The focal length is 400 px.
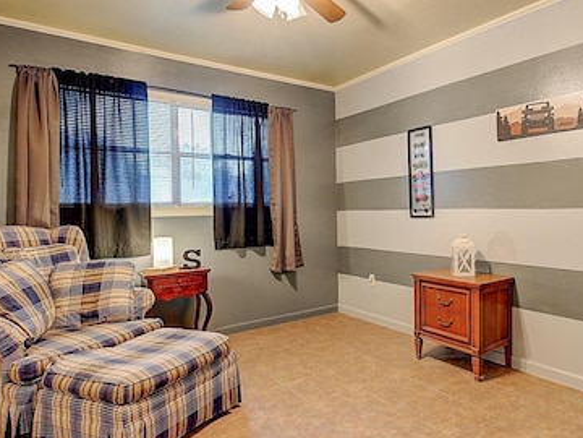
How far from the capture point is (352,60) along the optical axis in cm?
373

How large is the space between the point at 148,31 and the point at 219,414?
2.82m

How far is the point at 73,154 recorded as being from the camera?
3480 mm

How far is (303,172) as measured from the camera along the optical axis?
4.45 meters

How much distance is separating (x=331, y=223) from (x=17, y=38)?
3042mm

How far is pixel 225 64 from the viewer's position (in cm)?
401

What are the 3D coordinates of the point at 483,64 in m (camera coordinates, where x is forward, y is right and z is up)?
(2.83, 1.48, 1.19)

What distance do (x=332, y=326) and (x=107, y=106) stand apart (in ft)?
9.10

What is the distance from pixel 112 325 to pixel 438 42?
318cm

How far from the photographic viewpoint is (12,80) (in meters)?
3.36

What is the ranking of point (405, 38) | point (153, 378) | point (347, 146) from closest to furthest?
point (153, 378) < point (405, 38) < point (347, 146)

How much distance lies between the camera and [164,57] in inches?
151

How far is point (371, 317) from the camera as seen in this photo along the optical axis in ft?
13.5

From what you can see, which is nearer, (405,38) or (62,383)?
(62,383)

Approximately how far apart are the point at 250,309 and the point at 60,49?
266cm

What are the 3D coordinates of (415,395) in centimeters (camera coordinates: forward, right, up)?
(241, 79, -110)

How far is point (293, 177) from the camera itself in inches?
170

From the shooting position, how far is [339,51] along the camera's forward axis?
3503 mm

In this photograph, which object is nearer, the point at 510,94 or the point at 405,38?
the point at 510,94

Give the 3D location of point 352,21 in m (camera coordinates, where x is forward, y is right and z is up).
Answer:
(2.92, 0.47, 1.46)

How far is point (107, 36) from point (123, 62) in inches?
8.6

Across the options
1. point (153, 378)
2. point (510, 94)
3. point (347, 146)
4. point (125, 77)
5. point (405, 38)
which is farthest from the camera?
point (347, 146)

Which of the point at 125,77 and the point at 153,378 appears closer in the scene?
the point at 153,378
